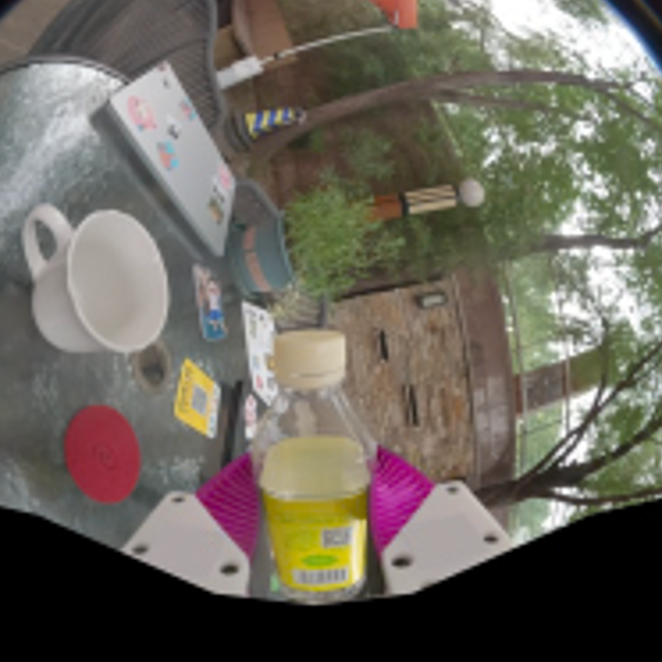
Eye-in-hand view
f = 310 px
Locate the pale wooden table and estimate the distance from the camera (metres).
not in frame
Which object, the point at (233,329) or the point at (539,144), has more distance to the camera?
the point at (539,144)
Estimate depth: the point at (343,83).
approx. 2.65 m
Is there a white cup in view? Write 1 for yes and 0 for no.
1
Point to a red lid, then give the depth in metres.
(101,453), 0.20 m
